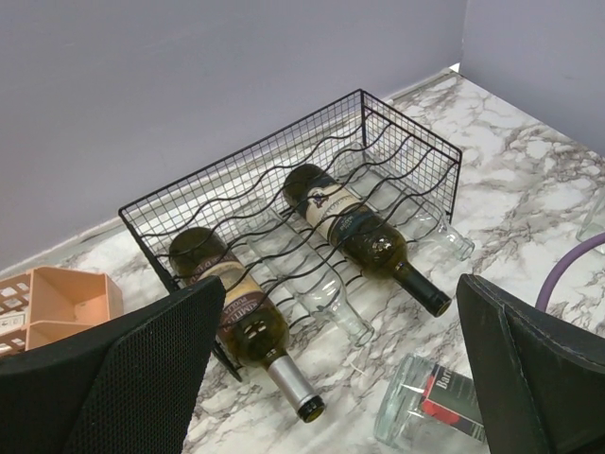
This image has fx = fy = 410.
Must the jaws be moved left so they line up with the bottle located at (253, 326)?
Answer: Yes
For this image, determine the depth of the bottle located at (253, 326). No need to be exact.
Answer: That's 45 centimeters.
